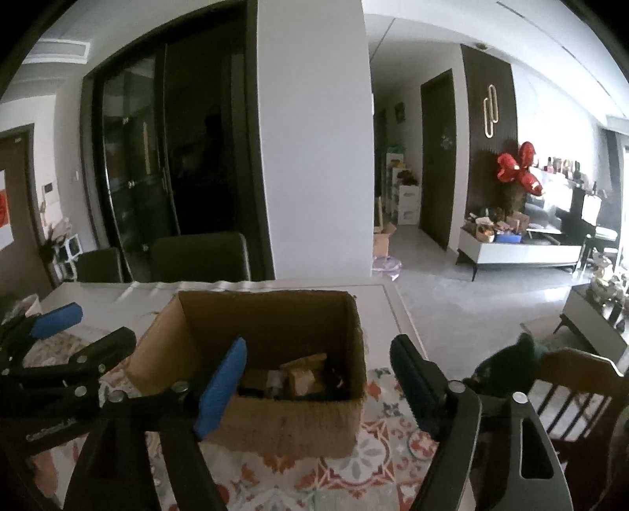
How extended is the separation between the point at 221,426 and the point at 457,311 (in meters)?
1.788

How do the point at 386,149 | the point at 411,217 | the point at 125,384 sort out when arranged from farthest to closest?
1. the point at 386,149
2. the point at 411,217
3. the point at 125,384

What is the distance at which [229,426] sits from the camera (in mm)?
184

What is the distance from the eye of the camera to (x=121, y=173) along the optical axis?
4.080 ft

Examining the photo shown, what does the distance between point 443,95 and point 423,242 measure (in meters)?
1.839

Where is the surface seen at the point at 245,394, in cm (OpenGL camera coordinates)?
(-10.1, -17.2, -29.6)

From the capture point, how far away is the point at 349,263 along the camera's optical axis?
144.3cm

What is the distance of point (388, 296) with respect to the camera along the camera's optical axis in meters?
0.527

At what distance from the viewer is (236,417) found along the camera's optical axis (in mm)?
170

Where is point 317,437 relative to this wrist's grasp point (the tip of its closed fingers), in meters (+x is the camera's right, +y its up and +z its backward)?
(-0.002, -0.115, -0.053)

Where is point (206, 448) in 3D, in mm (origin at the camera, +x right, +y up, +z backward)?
(-145, -230, -226)

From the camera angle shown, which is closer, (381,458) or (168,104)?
(381,458)

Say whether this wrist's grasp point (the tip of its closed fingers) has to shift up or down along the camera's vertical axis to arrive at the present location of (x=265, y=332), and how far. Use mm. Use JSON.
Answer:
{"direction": "down", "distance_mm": 45}

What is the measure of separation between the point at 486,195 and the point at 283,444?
2549 mm

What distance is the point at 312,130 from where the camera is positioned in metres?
1.092

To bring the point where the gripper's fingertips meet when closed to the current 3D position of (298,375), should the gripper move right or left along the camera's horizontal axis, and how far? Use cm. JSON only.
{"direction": "left", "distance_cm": 2.8}

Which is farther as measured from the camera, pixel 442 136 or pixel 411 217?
pixel 411 217

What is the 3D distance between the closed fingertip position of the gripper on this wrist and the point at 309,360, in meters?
0.201

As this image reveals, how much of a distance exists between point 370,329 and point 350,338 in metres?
0.183

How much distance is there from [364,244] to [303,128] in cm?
73.3

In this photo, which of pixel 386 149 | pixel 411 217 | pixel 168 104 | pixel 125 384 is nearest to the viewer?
pixel 125 384

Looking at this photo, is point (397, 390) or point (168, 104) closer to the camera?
point (397, 390)

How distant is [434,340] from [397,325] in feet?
3.670

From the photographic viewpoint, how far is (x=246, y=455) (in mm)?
225

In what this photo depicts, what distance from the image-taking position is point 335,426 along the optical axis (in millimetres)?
167

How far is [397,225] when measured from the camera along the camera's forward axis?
3355mm

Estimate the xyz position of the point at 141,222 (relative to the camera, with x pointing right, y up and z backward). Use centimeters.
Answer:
(-132.3, 36.0, -143.7)
